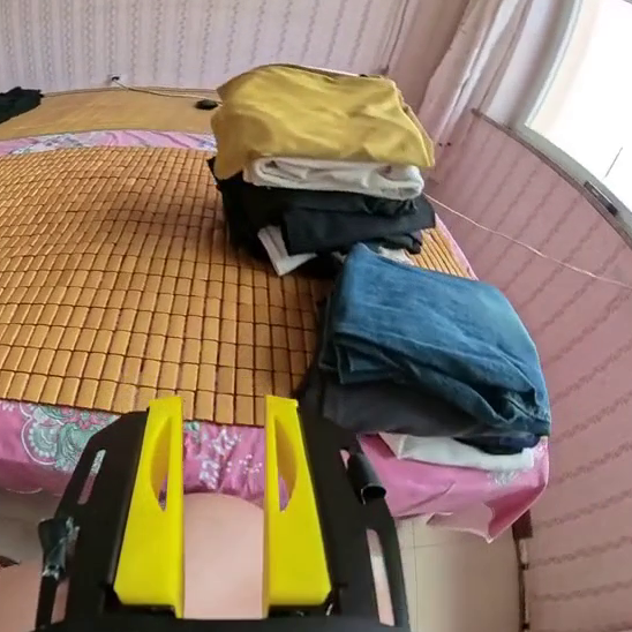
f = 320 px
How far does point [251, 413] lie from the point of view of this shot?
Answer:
Around 13.8 inches.
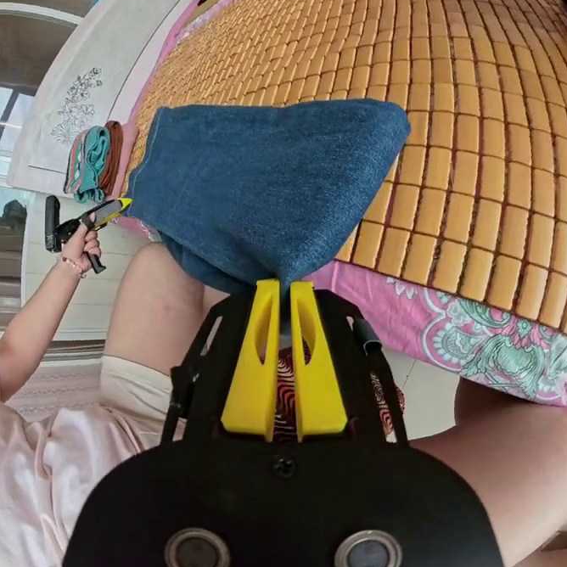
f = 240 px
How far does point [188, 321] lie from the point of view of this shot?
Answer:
Around 15.5 inches.
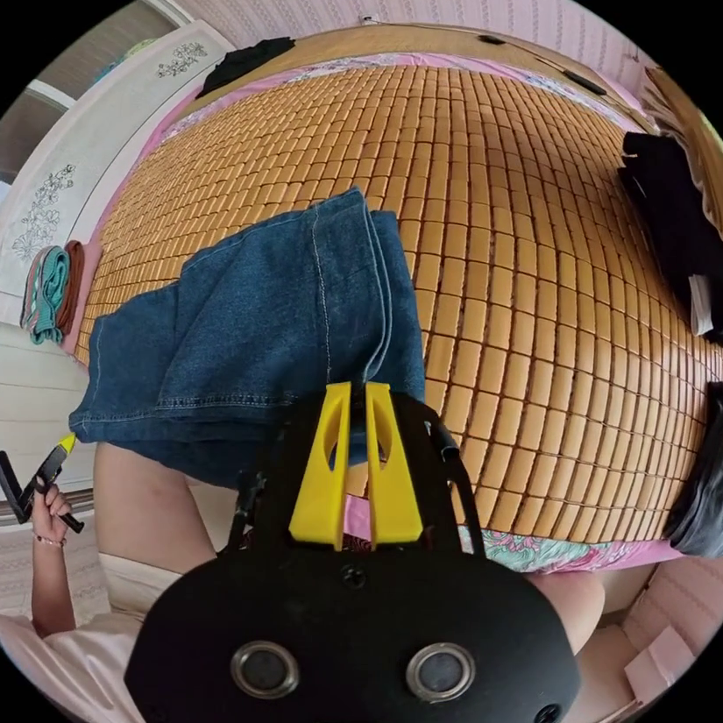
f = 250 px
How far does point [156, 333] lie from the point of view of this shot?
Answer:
Around 10.4 inches.
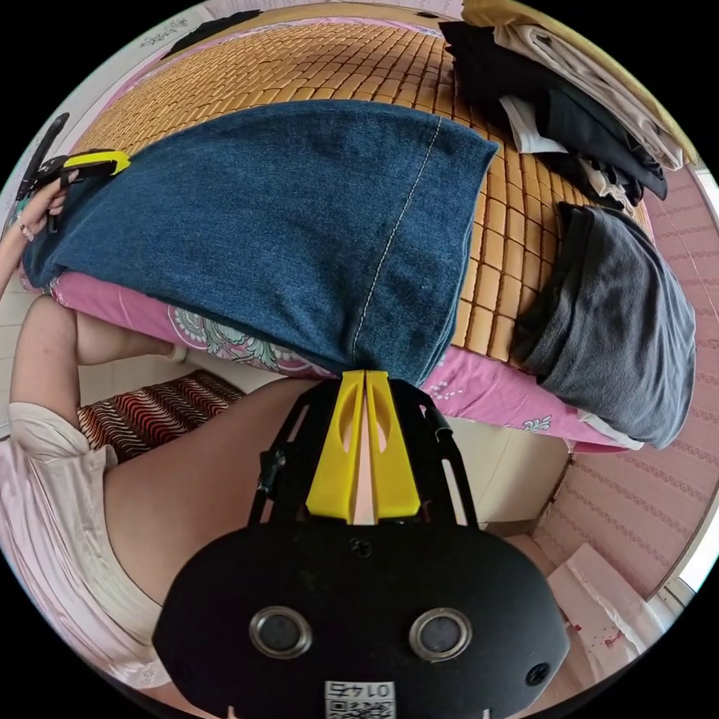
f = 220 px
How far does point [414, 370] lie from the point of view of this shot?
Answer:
Around 6.1 inches.
